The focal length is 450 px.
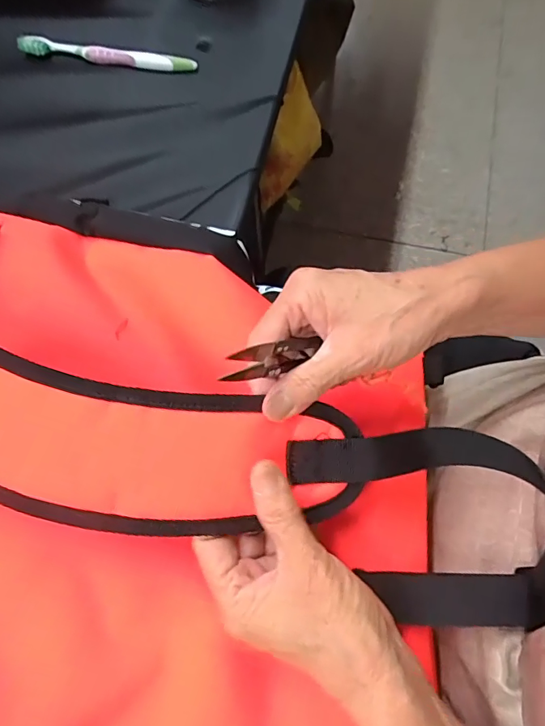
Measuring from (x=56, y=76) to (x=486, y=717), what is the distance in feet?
2.116

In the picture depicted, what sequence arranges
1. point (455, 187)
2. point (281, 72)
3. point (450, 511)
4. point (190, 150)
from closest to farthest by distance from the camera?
1. point (450, 511)
2. point (190, 150)
3. point (281, 72)
4. point (455, 187)

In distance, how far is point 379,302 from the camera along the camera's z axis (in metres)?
0.243

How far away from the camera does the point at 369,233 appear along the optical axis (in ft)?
4.017

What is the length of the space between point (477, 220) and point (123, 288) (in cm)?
119.0

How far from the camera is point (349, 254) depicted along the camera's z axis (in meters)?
1.214

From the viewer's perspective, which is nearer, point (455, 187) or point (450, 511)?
point (450, 511)

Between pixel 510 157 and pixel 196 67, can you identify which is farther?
pixel 510 157

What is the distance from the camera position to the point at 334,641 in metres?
0.215

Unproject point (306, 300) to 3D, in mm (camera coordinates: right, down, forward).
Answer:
(19, -34, 250)

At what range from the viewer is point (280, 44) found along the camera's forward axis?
19.51 inches

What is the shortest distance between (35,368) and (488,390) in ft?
1.118

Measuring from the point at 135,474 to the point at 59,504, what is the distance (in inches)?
1.68

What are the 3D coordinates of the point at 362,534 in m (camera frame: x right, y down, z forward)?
(0.057, 0.108, 0.286)

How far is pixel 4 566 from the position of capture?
0.952 ft

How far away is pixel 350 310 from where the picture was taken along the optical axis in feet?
0.802

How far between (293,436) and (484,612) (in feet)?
0.466

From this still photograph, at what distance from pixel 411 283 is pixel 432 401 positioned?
7.86 inches

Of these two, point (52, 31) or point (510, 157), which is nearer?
point (52, 31)

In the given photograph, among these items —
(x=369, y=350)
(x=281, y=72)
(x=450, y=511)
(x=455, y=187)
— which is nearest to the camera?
(x=369, y=350)

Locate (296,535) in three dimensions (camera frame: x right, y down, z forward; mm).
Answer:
(12, 88, 232)

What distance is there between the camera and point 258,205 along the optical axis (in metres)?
0.809

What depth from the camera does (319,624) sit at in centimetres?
21.8
